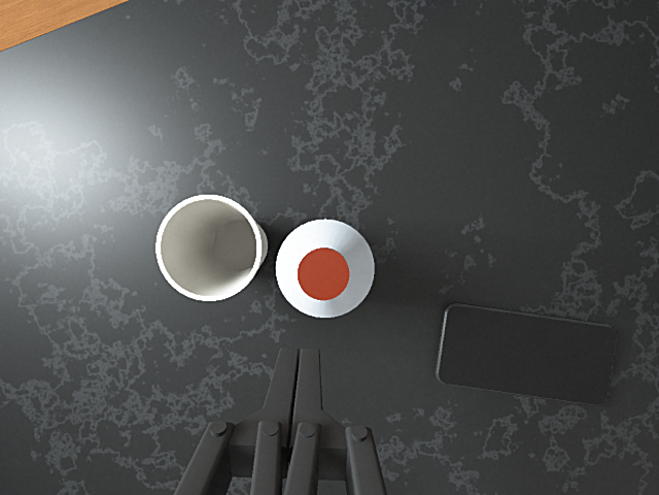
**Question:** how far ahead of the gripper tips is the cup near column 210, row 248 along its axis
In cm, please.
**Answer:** 20.1 centimetres

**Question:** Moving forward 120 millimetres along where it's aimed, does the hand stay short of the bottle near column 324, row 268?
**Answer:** No

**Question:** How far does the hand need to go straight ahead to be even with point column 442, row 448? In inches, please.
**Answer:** 5.4 inches

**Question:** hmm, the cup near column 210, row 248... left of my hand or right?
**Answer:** Left

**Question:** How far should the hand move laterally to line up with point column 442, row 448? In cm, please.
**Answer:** Right by 11.2 centimetres

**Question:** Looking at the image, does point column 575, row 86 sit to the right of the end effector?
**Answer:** Yes

